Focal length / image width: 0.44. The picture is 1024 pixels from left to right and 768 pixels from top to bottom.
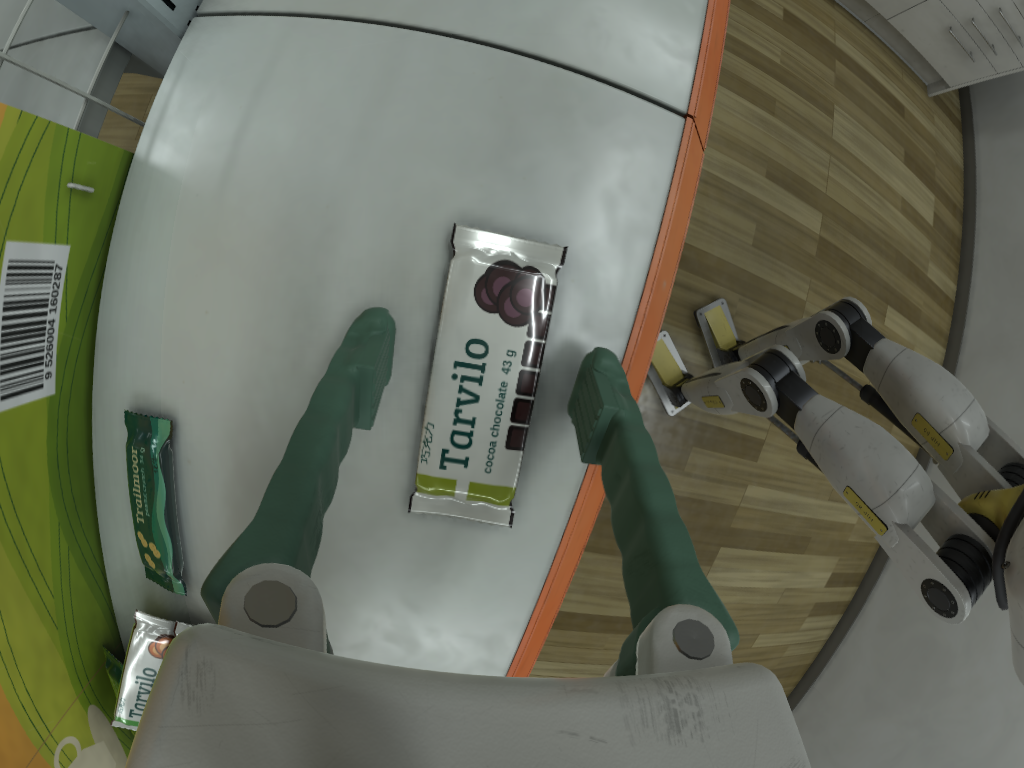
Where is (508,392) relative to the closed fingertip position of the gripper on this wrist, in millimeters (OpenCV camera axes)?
(9, 11, 13)

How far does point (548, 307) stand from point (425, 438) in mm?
76

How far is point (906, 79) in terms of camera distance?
3.572 feet

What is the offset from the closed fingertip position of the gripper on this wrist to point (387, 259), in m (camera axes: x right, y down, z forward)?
(-0.043, -0.046, 0.005)

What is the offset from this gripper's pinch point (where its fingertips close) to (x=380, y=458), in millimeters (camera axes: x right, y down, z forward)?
(-50, 41, 20)

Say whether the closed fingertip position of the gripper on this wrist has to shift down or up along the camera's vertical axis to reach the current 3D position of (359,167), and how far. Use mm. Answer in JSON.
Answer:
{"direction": "up", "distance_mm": 87}

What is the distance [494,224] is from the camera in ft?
0.602

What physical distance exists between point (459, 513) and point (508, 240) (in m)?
0.124

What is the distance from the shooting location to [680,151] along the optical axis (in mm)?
184

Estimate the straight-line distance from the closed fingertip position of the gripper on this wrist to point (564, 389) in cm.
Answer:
4.3

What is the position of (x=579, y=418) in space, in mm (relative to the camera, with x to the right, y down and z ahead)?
(26, 13, 168)

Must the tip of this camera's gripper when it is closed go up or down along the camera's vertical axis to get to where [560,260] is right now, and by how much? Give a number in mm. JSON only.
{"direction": "up", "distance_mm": 46}

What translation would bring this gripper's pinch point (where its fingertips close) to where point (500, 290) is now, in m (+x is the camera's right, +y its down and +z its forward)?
(0.006, -0.031, 0.005)

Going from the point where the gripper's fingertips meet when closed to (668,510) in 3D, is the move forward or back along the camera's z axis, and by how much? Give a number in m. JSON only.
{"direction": "back", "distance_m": 0.068}

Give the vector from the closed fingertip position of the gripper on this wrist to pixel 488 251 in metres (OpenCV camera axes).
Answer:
(0.001, -0.048, 0.005)

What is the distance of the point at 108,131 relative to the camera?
83.9cm

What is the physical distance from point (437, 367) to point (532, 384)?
0.041m

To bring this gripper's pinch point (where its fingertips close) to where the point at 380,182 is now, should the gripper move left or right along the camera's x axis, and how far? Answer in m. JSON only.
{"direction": "left", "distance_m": 0.046}

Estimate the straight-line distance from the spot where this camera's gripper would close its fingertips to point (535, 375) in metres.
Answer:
0.024

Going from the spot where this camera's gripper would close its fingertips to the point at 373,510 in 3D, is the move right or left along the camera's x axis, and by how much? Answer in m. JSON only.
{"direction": "left", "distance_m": 0.056}
